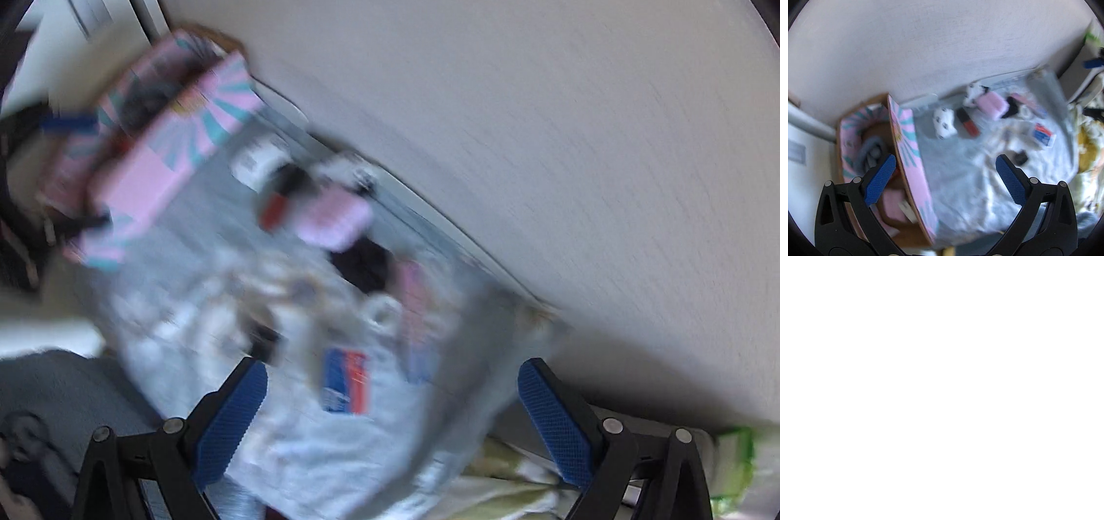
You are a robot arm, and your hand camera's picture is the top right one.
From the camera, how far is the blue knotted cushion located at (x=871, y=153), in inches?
Roughly 9.2 inches

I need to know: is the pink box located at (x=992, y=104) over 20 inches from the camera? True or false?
False

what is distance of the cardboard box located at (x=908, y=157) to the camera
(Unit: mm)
Roughly 227 millimeters

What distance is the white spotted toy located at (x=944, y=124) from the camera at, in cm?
Roughly 27.4 centimeters

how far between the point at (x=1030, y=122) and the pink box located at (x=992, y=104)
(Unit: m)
Roughly 0.146 meters

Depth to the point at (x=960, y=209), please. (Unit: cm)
Roughly 25.4 centimeters

